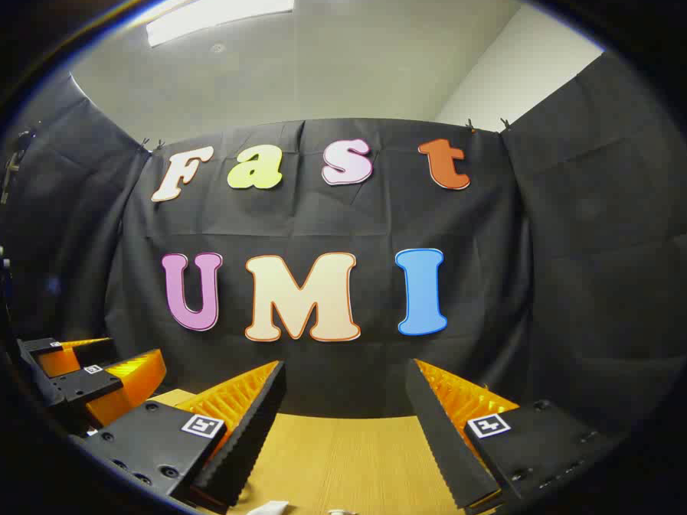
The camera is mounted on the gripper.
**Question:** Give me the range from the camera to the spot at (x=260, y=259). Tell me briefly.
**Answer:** Close to 0.830 m.

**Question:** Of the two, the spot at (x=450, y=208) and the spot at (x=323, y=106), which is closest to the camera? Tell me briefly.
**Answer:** Looks like the spot at (x=450, y=208).

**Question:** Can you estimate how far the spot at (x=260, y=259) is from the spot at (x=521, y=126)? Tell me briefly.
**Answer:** Approximately 1.350 m.

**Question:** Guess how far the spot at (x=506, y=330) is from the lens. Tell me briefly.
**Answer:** About 0.723 m.

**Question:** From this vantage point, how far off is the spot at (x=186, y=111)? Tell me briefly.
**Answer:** About 1.989 m from the camera.

